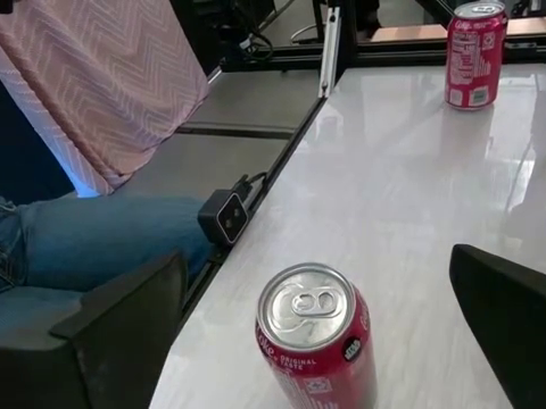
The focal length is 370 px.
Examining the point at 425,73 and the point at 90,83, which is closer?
the point at 425,73

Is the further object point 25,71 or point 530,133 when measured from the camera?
point 25,71

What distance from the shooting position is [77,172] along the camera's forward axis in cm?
200.6

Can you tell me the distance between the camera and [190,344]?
13.54 inches

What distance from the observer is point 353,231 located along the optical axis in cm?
39.4

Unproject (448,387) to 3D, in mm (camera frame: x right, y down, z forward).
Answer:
(128, 134, 261)

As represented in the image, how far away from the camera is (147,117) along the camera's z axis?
224.6cm

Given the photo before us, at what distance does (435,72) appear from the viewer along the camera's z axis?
59.1 cm

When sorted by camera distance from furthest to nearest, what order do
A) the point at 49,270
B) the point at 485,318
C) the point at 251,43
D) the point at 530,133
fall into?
1. the point at 251,43
2. the point at 49,270
3. the point at 530,133
4. the point at 485,318

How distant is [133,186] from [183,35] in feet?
3.707

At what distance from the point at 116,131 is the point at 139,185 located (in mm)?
347

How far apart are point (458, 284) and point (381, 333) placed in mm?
221

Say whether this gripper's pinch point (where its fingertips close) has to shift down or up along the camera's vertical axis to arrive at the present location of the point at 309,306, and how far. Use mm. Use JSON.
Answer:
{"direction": "down", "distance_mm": 36}

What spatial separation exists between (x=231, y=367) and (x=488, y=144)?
386 mm

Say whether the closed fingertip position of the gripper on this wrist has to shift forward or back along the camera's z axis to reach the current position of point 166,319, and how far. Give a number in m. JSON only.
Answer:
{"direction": "back", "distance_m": 0.018}

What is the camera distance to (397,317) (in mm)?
309

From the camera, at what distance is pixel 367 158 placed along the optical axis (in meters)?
0.476

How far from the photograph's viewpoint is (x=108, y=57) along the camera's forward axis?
1987 millimetres

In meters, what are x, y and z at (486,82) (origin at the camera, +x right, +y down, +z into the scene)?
(0.271, -0.155, 0.454)

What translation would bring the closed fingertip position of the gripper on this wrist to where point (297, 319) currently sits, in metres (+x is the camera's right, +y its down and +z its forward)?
(-0.002, 0.042, 0.086)

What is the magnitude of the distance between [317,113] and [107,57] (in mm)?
1792

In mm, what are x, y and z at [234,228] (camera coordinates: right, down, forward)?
(-41, 27, 410)

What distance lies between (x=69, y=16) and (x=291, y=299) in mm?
2091

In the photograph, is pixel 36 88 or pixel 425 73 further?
pixel 36 88

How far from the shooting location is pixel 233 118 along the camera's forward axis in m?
2.351

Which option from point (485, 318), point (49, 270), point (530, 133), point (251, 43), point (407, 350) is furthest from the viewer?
point (251, 43)

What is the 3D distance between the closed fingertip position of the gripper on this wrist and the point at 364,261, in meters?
0.266
